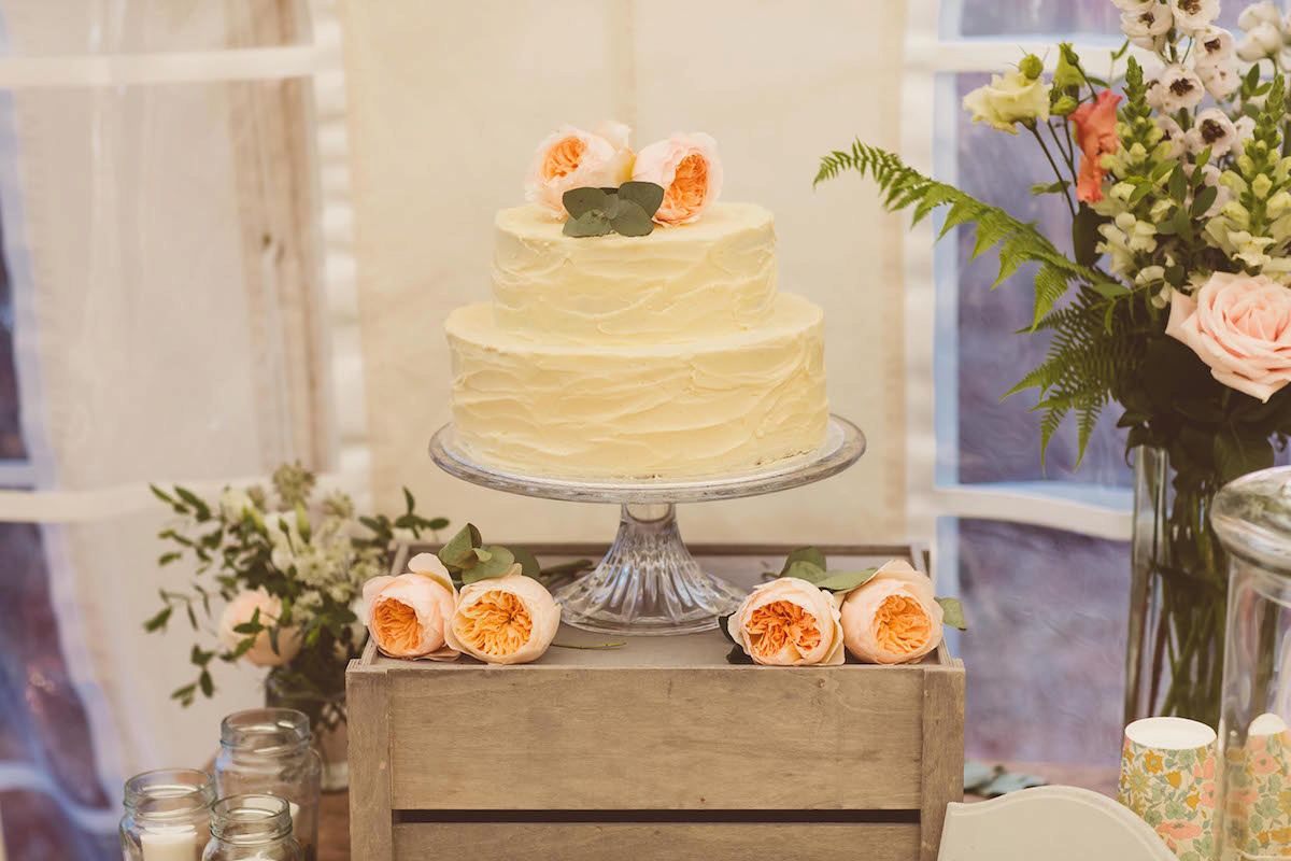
Need depth of the flower arrangement seen at 280,582 from the camera.
A. 1.80 m B. 2.54 m
A
Tell me how wide the flower arrangement seen at 280,582 is.
A. 0.42 m B. 0.15 m C. 0.25 m
C
how long is the glass cake stand actually, not in the image
A. 0.30 m B. 0.16 m C. 0.08 m
A
Give me the range from the camera to the green foliage sprig seen at 612,209.
A. 2.38 m B. 1.54 m
B
How much does the green foliage sprig seen at 612,209 measure along its longest side?
A. 0.04 m B. 0.06 m
B
Can you tell whether the two-tier wedding cake is broader than 0.4 m?
A. No B. Yes
A
